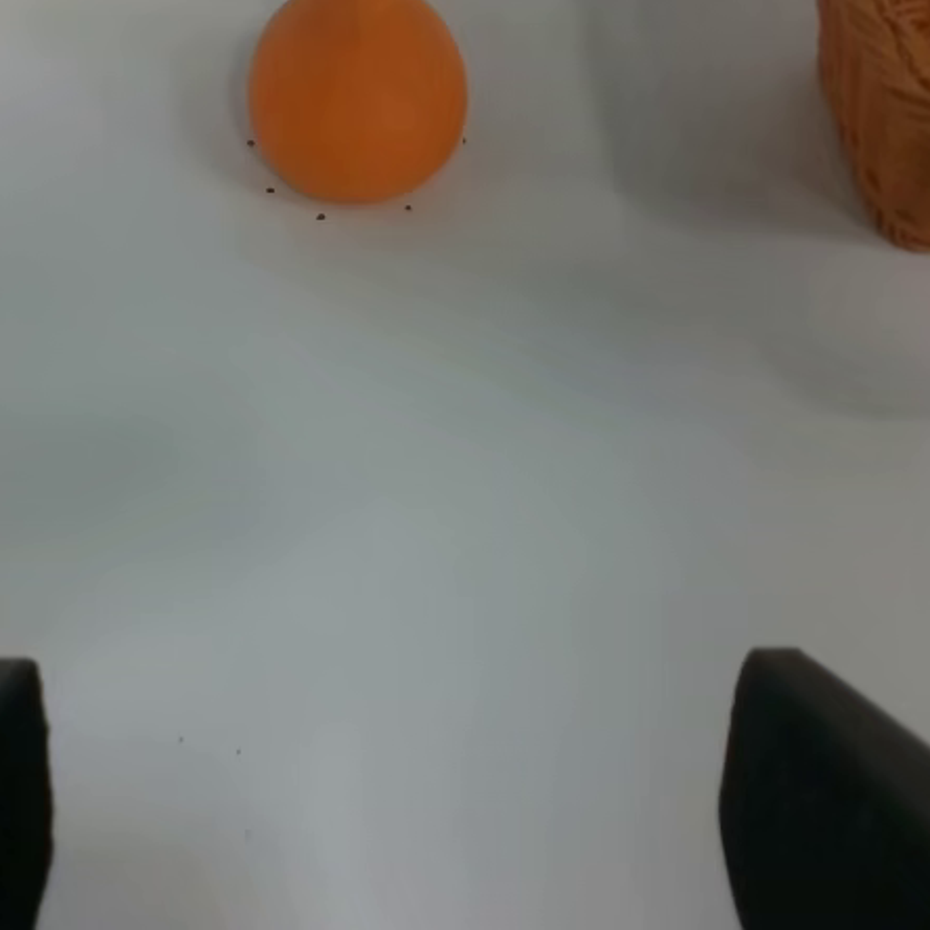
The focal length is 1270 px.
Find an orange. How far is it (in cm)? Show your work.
Pixel: (357, 80)
Edges: (272, 169), (425, 2)
Apparent size = sqrt((425 - 272)**2 + (169 - 2)**2) = 226 px
Real size ~ 8.2 cm
Distance from the camera = focal length * real size / apparent size = 1270 * 8.2 / 226 = 46.1 cm
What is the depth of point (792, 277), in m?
0.474
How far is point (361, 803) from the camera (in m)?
0.368
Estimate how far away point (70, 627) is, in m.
0.396
